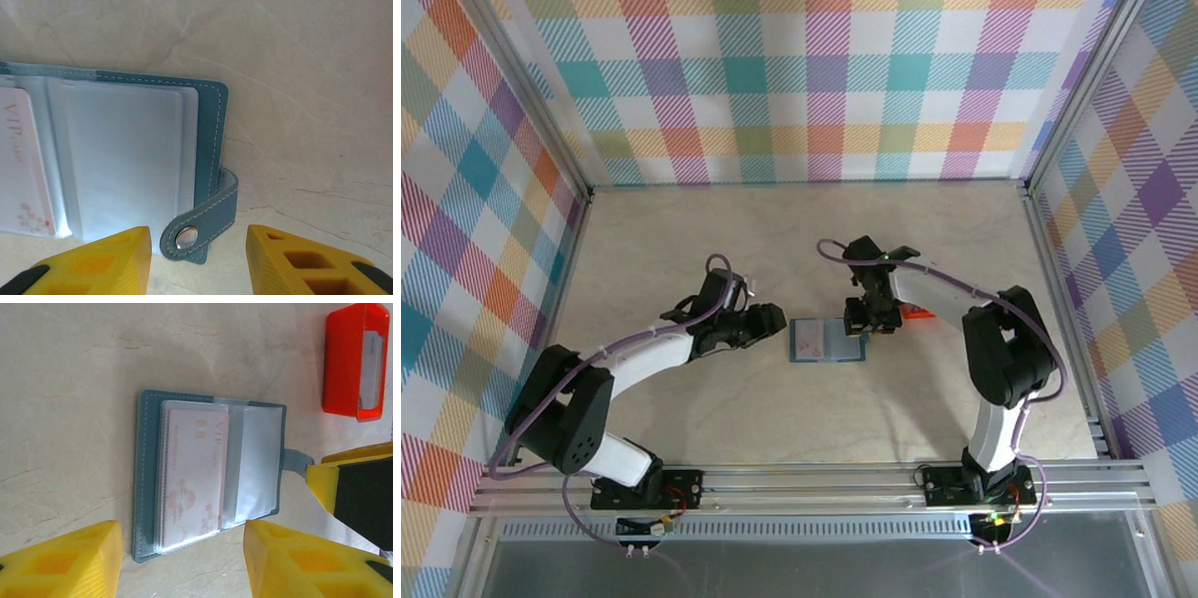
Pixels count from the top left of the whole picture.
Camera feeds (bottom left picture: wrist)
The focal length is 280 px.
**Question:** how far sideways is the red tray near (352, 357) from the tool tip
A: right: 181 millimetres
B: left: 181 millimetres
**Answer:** A

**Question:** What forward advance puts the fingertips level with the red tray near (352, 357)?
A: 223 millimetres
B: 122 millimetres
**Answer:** A

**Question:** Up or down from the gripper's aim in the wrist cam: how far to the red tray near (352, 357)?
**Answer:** up: 17 millimetres

